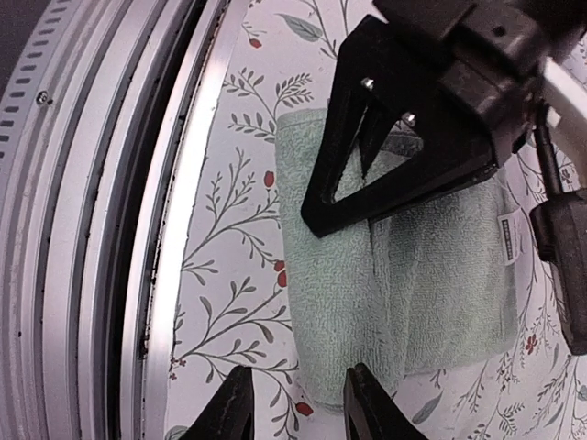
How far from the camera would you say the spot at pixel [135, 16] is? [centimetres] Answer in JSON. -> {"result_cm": 16.5}
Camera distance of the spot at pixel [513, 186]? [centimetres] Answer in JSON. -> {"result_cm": 17.8}
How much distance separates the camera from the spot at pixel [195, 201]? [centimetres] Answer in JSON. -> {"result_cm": 15.8}
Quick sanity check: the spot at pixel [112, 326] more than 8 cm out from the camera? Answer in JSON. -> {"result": true}
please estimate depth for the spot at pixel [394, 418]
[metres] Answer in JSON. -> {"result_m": 0.060}
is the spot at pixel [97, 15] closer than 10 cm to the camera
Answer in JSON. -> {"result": false}
